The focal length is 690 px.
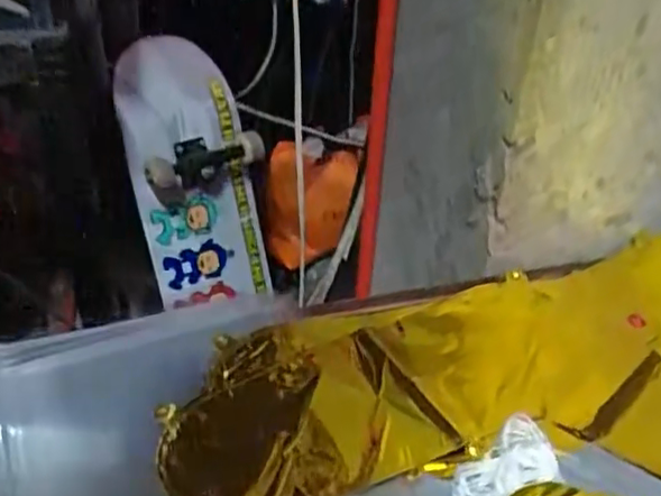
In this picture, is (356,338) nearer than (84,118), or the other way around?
(356,338)

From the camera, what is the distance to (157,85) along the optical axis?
101.2cm

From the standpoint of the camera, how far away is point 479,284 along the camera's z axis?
2.014 ft

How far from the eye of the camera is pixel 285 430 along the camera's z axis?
1.545 ft

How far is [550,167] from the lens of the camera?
23.84 inches

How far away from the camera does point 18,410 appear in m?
0.471

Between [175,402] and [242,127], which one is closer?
[175,402]

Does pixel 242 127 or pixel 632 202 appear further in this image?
pixel 242 127

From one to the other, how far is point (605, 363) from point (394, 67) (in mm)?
453

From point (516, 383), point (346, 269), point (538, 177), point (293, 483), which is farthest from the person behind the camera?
point (346, 269)

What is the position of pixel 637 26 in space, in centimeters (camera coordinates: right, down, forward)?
(24.9, -17.9, 55.6)

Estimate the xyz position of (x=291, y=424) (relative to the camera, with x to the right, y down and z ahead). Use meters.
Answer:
(-0.027, 0.122, 0.476)

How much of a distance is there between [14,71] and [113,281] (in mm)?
465

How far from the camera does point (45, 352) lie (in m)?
0.490

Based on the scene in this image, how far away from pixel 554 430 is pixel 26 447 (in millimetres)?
358

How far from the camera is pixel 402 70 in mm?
825

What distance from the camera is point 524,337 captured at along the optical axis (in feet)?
1.866

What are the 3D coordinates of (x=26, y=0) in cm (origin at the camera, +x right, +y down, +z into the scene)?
(-30.9, -25.1, 69.8)

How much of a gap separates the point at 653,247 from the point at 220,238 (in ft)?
2.395

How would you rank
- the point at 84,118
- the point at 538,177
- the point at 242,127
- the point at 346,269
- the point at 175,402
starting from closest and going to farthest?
the point at 175,402
the point at 538,177
the point at 84,118
the point at 346,269
the point at 242,127

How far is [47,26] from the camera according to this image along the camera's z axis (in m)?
0.745

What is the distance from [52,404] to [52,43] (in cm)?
48.0

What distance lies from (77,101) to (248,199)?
0.362 meters
